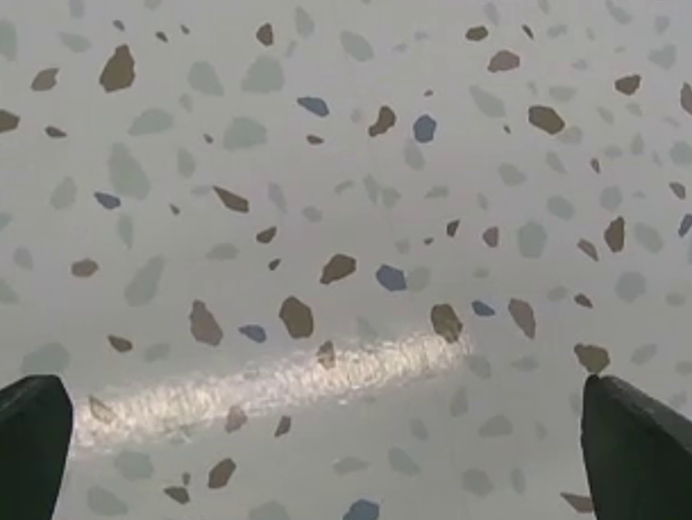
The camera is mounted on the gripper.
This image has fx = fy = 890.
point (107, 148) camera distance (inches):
15.4
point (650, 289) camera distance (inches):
17.8
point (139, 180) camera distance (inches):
15.4
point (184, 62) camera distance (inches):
16.3
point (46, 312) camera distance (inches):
14.3
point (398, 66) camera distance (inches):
17.6
